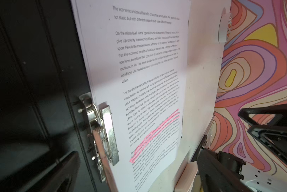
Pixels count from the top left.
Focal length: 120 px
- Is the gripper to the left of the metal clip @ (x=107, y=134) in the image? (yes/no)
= No.
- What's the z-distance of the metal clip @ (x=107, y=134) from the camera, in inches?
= 4.9
